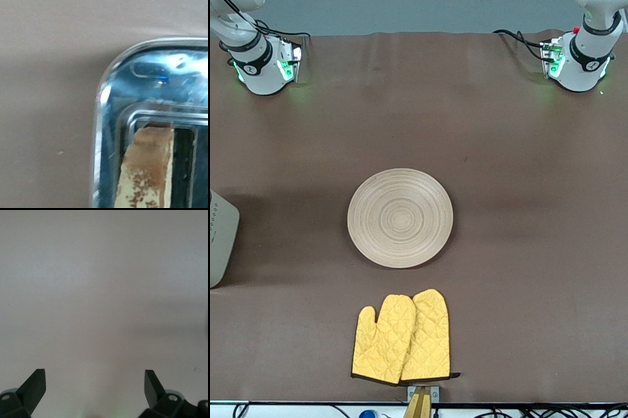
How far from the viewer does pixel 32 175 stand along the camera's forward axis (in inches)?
18.21

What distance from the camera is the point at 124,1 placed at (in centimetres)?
41.0

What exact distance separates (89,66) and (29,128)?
100 mm

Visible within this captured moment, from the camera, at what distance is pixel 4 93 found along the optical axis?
1.475 feet

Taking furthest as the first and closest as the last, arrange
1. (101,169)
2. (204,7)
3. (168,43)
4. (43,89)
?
(43,89), (204,7), (101,169), (168,43)

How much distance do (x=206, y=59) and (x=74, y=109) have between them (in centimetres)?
23.0

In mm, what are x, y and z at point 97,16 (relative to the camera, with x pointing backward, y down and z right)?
(-418, -92, -5)

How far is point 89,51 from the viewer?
425 mm

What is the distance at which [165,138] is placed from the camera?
0.16 m

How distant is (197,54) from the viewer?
0.23 meters

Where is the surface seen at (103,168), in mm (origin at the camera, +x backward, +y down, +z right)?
(-261, 43, 0)

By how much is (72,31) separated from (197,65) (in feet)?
0.71

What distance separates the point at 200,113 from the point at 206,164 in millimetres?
36

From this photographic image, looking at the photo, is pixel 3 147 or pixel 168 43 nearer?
pixel 168 43

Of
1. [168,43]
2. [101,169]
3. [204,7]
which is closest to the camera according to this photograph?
[168,43]

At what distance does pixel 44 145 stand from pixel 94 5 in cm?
16.6

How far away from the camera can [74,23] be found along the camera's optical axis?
16.65 inches

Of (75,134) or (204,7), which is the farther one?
(75,134)

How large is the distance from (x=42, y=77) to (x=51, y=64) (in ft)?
0.06

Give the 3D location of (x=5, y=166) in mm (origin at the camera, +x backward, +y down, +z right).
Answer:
(-466, 74, -114)

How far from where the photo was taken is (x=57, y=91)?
1.442ft

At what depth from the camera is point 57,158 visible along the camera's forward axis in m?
0.45

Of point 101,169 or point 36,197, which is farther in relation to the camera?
point 36,197
